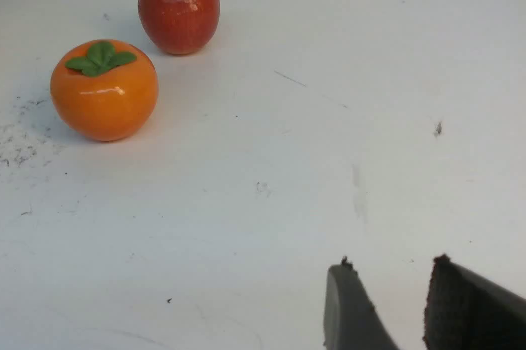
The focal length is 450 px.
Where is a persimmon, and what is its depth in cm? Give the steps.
Location: (103, 83)
Endpoints: (59, 61), (149, 115)
Span in pixels = √((149 − 59)² + (115 − 61)²) = 105 px
Actual span ≈ 8.0 cm
Distance = focal length × actual span / span in pixels = 450 × 8.0 / 105 = 34.3 cm
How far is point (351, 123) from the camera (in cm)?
37.5
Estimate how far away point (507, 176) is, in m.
0.320
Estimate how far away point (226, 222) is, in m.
0.300
